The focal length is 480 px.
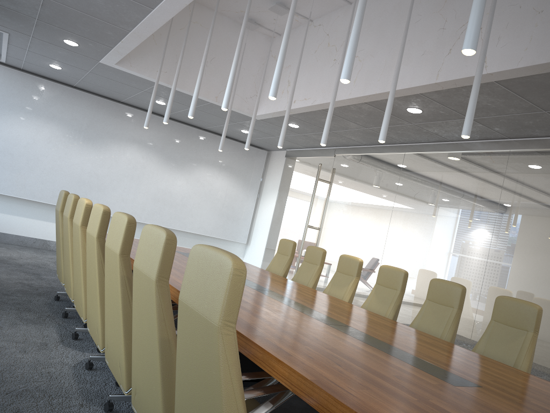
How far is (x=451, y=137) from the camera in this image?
24.1ft

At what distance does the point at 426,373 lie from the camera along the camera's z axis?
284 cm

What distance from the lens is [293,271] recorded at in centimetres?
1053

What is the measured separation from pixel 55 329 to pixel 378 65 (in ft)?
16.1

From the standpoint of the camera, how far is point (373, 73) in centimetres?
620

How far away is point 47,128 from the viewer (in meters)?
9.83

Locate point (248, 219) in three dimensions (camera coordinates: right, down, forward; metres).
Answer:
(-0.68, 0.33, 12.38)

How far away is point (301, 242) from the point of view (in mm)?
10524

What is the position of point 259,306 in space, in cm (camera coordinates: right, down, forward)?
(-13, 80, 382)

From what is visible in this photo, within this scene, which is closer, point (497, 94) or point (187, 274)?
point (187, 274)

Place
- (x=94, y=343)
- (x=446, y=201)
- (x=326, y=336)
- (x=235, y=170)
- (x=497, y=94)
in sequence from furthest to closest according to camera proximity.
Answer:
(x=235, y=170)
(x=446, y=201)
(x=497, y=94)
(x=94, y=343)
(x=326, y=336)

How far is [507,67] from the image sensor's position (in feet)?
14.8

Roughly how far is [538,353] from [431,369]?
369 centimetres

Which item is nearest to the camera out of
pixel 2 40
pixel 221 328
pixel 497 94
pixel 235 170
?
pixel 221 328

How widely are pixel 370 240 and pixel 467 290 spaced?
7.24 feet

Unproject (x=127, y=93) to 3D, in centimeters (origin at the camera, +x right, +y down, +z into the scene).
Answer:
(-295, -226, 954)

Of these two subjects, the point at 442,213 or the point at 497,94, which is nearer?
the point at 497,94

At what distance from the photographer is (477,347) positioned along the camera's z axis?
4.48m

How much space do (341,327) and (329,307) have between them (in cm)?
93

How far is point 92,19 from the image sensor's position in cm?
576

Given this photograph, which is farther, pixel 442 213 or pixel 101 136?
pixel 101 136

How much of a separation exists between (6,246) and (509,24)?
936 centimetres

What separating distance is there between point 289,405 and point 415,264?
4.09 metres
